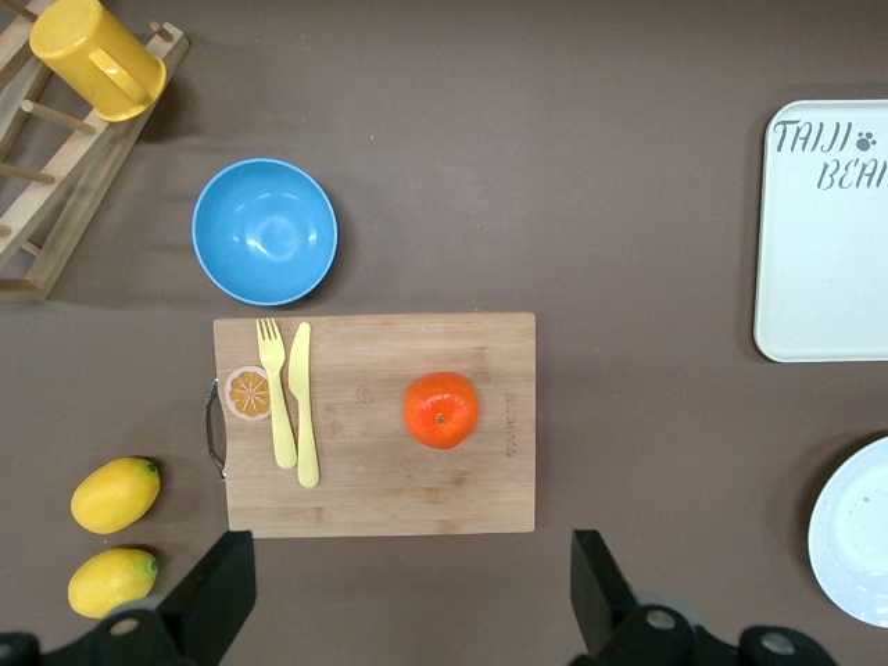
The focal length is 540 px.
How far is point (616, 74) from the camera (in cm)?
53.6
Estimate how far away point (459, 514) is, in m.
0.57
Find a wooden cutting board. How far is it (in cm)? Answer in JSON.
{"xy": [386, 484], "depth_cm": 57.0}
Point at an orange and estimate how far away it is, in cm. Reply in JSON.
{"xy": [441, 401], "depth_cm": 49.9}
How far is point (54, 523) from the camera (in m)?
0.58
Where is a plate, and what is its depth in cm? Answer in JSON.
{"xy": [849, 519], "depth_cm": 58.5}
